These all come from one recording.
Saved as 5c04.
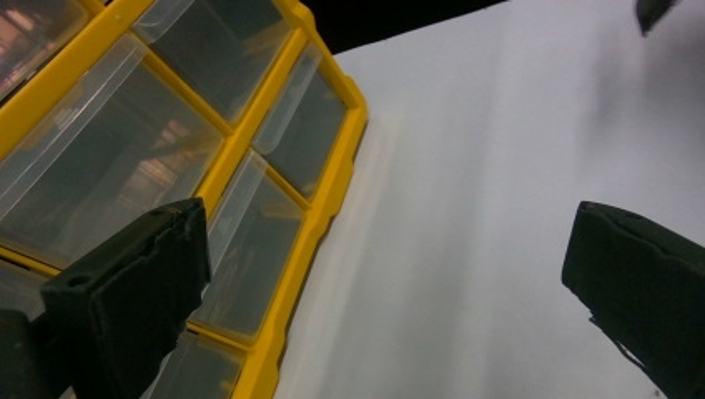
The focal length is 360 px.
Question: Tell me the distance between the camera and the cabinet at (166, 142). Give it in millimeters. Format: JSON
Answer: {"value_mm": 212}

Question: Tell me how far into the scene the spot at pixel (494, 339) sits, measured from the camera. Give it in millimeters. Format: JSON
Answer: {"value_mm": 207}

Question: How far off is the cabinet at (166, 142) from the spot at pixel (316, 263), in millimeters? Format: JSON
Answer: {"value_mm": 151}

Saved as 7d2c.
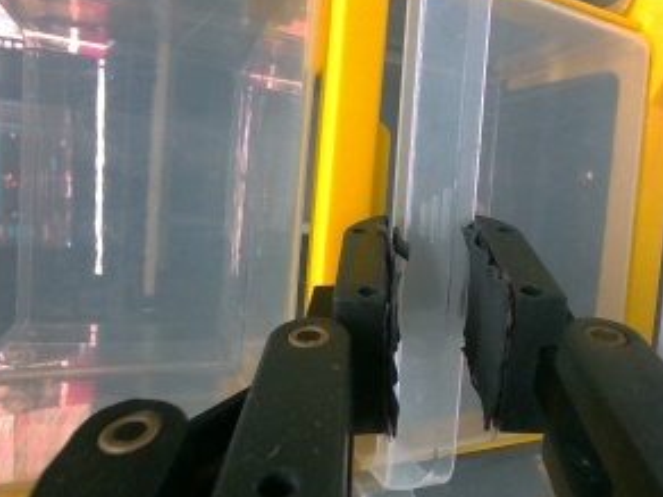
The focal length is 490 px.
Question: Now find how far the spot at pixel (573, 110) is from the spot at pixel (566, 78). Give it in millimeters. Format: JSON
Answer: {"value_mm": 9}

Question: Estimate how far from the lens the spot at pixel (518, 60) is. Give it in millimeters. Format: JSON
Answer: {"value_mm": 123}

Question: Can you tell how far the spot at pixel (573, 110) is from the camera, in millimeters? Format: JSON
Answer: {"value_mm": 130}

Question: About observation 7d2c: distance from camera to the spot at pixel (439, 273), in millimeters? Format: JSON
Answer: {"value_mm": 94}

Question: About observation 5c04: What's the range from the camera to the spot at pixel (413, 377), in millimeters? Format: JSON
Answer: {"value_mm": 216}

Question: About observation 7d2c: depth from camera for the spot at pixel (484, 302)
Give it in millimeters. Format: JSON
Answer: {"value_mm": 86}

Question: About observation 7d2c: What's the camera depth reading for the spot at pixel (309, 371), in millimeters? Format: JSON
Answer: {"value_mm": 65}

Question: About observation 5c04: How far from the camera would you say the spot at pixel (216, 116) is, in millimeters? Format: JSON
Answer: {"value_mm": 237}

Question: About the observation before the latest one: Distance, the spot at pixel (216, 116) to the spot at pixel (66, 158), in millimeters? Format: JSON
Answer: {"value_mm": 89}

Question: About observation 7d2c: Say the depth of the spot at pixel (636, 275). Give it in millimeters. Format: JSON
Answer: {"value_mm": 138}

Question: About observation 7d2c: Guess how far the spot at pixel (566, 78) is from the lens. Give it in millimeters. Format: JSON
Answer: {"value_mm": 128}

